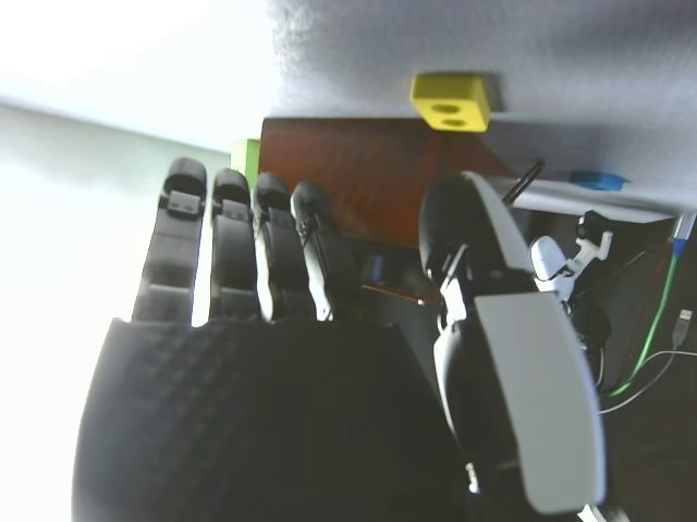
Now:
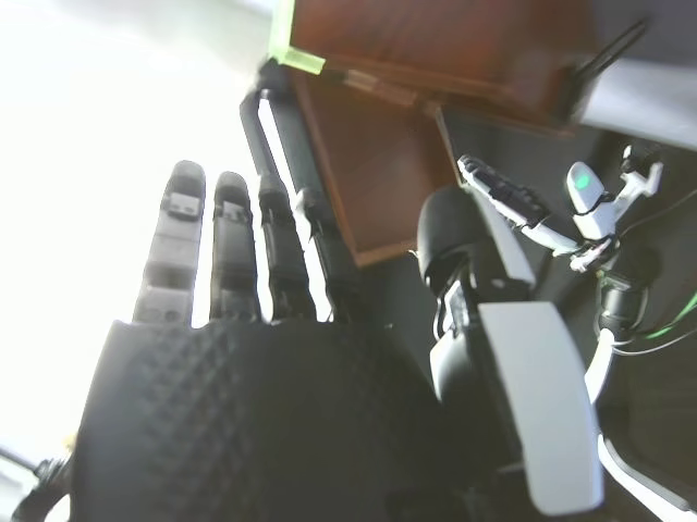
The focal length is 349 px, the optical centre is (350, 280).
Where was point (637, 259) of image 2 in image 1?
[585, 322]
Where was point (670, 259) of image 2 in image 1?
[614, 318]
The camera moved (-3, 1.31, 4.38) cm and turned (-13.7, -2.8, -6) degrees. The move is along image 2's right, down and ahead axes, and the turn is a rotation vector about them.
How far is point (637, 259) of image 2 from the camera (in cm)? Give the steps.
Match in image 1: (585, 322)
Lens distortion: too large to triangulate
Depth by eye ≈ 59.9 cm
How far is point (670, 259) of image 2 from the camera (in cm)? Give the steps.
Match in image 1: (614, 318)
Lens distortion: too large to triangulate
Depth by eye ≈ 58.1 cm
